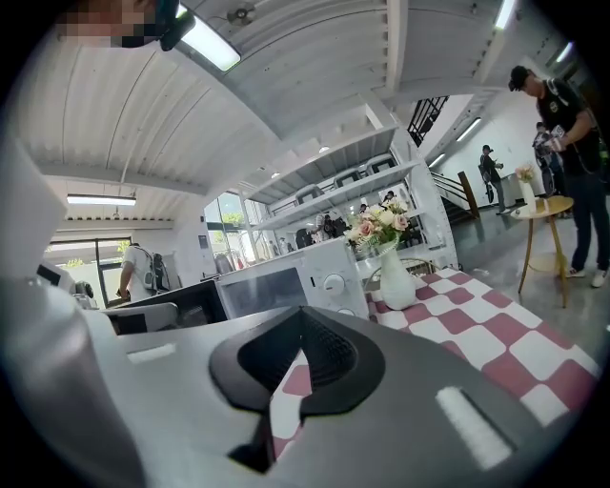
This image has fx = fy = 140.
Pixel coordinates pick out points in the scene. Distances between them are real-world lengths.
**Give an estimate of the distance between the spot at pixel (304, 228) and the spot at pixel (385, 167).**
It's about 221.7 centimeters.

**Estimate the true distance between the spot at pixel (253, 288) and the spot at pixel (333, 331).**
Best guess: 57.7 centimeters.

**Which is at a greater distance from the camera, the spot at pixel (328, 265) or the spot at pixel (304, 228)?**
Probably the spot at pixel (304, 228).

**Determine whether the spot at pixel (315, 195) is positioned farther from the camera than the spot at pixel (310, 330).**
yes

